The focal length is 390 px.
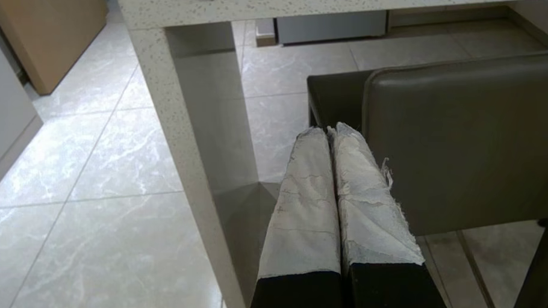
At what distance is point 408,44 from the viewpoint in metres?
2.174

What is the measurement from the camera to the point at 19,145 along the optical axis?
173.0cm

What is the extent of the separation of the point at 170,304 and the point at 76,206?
58.8 centimetres

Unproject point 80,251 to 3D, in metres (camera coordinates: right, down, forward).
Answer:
(-0.618, 0.314, 1.278)

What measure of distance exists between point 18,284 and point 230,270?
0.835 metres

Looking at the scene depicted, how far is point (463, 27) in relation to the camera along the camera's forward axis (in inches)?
89.68

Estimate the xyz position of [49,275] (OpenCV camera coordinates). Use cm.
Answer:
(-68.5, 37.3, 122.1)

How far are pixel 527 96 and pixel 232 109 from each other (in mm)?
638

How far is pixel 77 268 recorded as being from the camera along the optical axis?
122.9cm

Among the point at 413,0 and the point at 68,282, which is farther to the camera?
the point at 68,282

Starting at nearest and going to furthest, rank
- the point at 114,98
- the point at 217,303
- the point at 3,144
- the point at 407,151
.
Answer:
the point at 407,151, the point at 217,303, the point at 3,144, the point at 114,98

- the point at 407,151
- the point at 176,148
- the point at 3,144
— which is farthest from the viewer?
the point at 3,144

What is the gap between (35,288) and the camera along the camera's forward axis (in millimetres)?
1193

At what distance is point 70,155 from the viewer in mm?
1686

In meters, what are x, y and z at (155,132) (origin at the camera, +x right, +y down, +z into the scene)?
(-0.519, -0.093, 1.749)

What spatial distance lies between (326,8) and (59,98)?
1.993 m

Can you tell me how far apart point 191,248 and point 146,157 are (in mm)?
533

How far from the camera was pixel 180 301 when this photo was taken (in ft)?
3.630

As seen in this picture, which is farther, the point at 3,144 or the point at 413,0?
the point at 3,144

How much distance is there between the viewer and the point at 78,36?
245.1 centimetres

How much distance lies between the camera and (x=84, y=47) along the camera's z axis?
251.4 cm

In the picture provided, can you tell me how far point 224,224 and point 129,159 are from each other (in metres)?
1.041

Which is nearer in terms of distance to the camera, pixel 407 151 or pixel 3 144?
pixel 407 151
